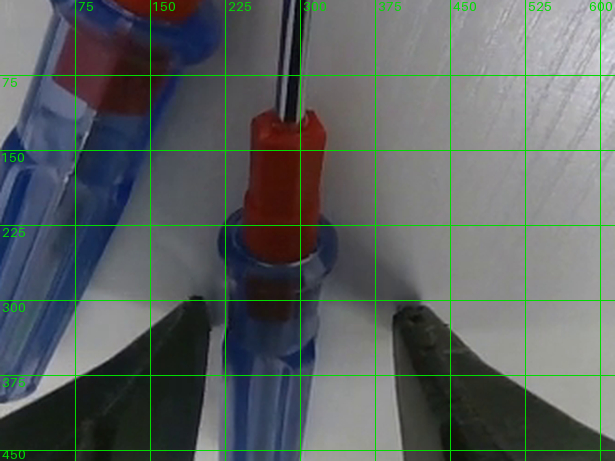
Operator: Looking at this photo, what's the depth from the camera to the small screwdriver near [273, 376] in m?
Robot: 0.137 metres.
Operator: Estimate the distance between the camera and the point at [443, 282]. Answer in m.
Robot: 0.144 metres.
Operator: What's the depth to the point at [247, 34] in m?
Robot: 0.114 metres.
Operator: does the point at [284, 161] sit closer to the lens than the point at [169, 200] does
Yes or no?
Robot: Yes.
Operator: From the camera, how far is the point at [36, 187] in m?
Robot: 0.114 metres.
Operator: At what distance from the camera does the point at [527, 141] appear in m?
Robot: 0.122 metres.
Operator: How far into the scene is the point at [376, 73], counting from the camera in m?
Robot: 0.117 metres.
